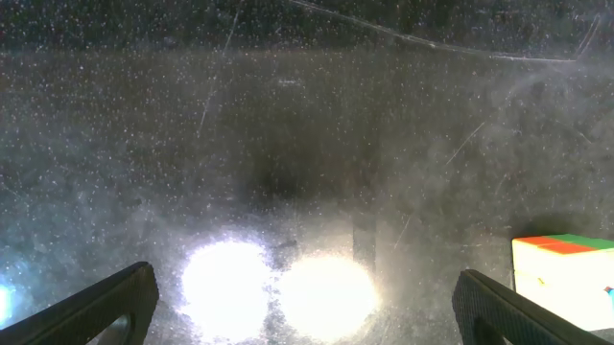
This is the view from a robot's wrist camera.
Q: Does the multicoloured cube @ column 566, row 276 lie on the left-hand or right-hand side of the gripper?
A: right
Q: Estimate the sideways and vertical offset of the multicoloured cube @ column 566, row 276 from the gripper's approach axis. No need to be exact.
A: right 17 centimetres; down 8 centimetres
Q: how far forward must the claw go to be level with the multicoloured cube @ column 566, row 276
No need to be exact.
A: 8 centimetres
